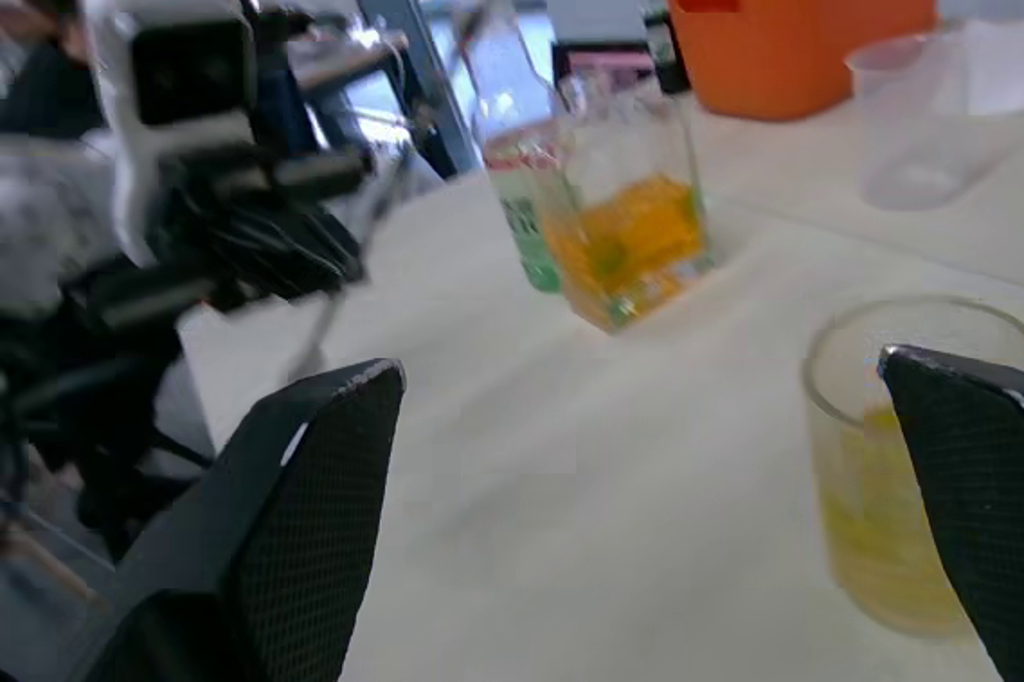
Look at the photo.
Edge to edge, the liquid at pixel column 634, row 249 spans 93 mm.
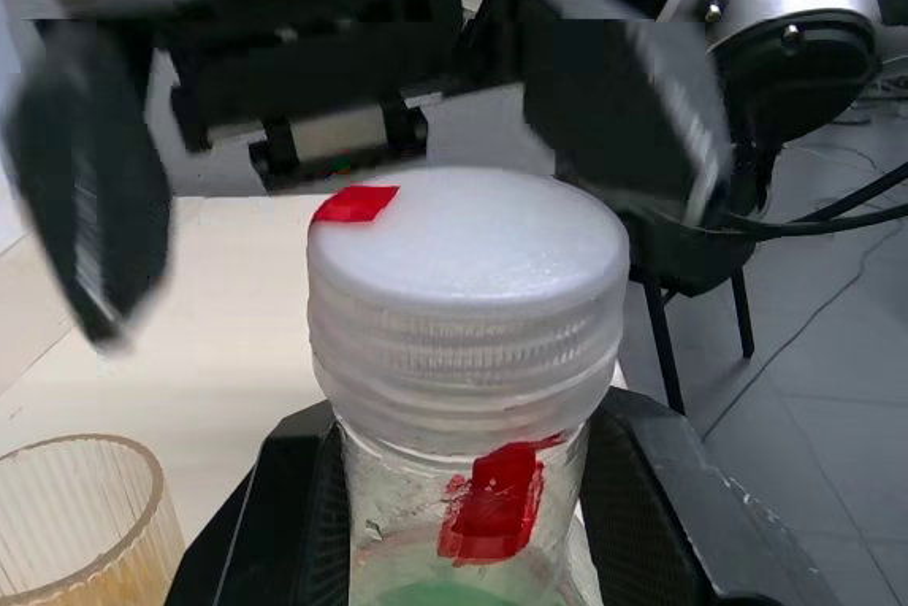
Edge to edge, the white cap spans 33 mm.
